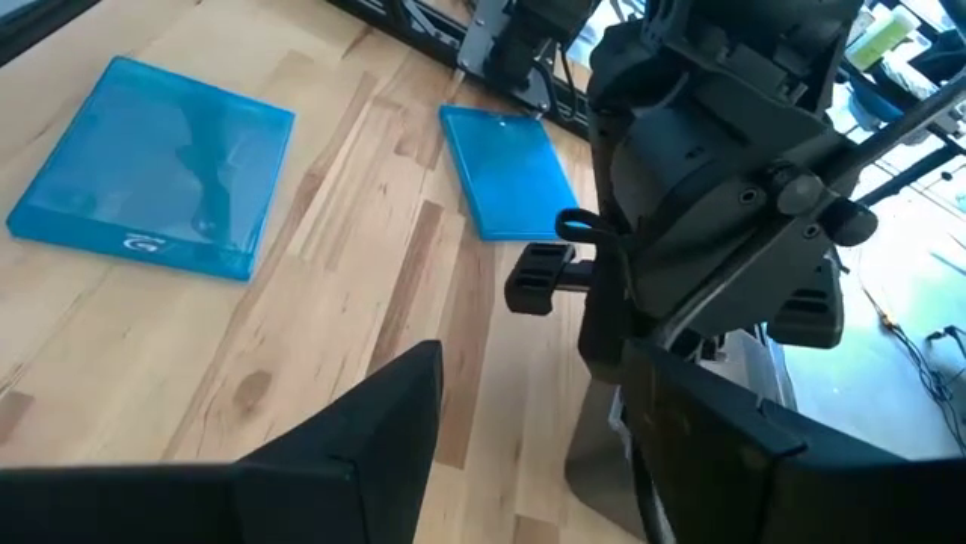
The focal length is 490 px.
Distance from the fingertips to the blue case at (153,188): thirty-five centimetres.
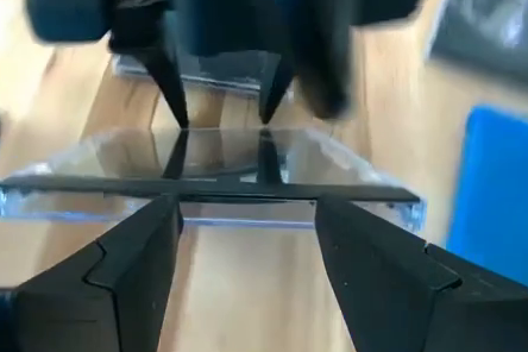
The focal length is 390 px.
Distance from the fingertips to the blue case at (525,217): eighteen centimetres.
